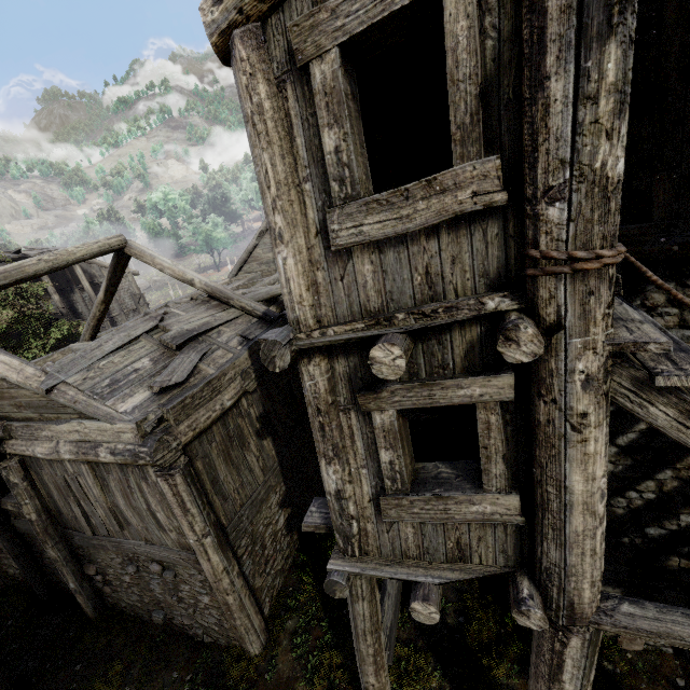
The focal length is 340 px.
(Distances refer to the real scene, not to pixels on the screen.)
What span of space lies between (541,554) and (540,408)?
1.53m

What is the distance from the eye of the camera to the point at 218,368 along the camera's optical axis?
764cm

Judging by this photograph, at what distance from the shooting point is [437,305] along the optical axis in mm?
2754

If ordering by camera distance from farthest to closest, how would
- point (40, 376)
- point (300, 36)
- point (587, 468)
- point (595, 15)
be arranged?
point (40, 376) > point (587, 468) > point (300, 36) > point (595, 15)

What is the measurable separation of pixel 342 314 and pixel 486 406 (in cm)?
150

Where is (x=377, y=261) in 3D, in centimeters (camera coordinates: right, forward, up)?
(28, 289, 70)

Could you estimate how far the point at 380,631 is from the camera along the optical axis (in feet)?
15.4

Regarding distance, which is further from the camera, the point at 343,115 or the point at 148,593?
the point at 148,593

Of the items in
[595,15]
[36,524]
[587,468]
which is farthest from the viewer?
[36,524]

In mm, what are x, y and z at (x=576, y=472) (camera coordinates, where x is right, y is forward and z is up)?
(1804, 2691, -997)

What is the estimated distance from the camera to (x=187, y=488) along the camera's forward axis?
6.09 metres

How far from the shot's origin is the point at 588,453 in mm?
2617

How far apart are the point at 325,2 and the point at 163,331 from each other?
7.39 meters

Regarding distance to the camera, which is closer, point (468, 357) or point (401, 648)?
point (468, 357)

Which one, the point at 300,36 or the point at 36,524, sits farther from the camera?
the point at 36,524

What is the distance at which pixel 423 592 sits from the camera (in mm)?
3533

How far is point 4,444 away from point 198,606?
219 inches

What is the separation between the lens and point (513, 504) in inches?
126

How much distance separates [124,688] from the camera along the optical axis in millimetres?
7441

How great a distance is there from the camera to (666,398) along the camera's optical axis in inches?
94.7

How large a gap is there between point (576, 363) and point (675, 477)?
12.8 ft

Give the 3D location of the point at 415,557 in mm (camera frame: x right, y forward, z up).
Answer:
(789, 3854, -2378)

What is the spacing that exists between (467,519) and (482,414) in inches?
46.0
